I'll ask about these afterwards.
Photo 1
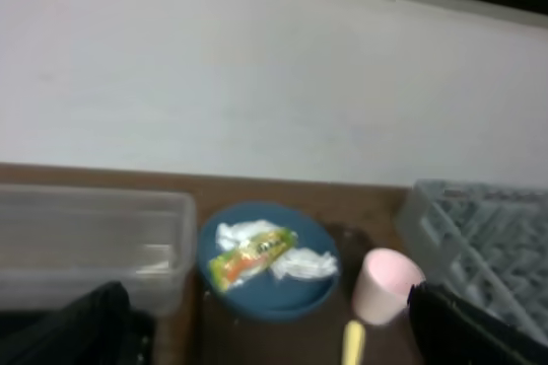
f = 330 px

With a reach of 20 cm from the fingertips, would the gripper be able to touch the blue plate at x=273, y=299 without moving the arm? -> Nope
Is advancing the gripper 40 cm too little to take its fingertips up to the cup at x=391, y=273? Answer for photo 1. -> Nope
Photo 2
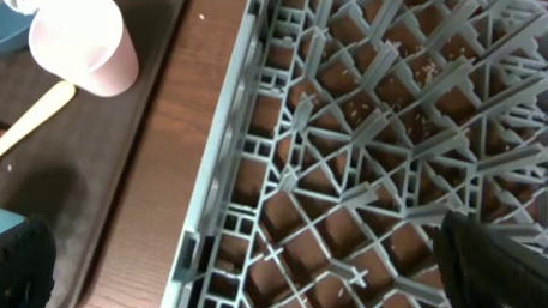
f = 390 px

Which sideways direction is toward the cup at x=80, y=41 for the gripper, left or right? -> left
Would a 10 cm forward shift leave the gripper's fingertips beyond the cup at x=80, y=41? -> Nope
